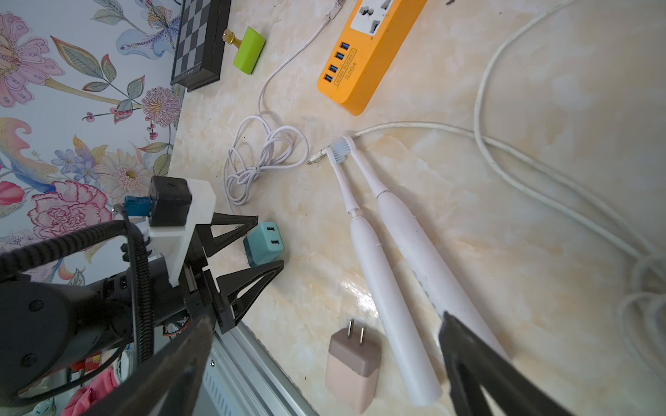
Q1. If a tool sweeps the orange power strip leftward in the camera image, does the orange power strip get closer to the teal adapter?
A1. Yes

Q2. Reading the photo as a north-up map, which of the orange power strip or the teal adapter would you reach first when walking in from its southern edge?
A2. The teal adapter

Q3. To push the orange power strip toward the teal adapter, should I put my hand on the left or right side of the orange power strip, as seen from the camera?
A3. Right

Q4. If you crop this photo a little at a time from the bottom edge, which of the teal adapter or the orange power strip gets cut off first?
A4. The teal adapter

